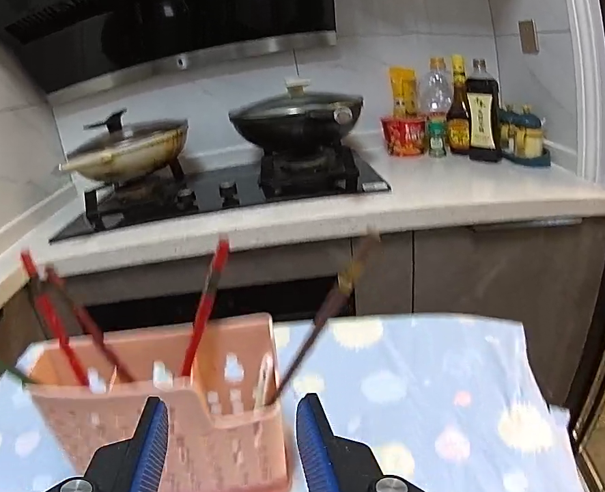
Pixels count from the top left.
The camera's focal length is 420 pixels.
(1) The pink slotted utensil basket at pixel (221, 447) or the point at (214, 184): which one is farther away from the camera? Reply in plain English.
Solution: Of the pink slotted utensil basket at pixel (221, 447) and the point at (214, 184), the more distant from the viewpoint is the point at (214, 184).
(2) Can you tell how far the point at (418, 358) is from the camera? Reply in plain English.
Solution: The range from the camera to the point at (418, 358) is 45.4 cm.
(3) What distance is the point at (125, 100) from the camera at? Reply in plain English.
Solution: The point at (125, 100) is at a depth of 117.6 cm.
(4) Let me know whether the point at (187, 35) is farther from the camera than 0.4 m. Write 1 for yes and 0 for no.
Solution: 1
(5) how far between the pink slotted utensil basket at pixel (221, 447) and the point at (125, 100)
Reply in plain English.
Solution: Straight-line distance, the pink slotted utensil basket at pixel (221, 447) to the point at (125, 100): 118.8 cm.
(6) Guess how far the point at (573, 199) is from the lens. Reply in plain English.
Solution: The point at (573, 199) is at a depth of 74.0 cm.
